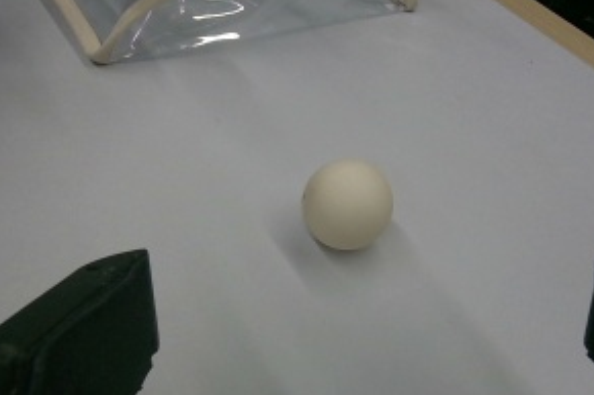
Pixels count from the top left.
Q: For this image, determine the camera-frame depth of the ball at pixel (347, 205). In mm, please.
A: 178 millimetres
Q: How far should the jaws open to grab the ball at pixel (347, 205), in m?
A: 0.038 metres
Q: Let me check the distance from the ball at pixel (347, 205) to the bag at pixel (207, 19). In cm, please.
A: 20.5 centimetres
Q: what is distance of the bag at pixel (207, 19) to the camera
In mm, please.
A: 301 millimetres
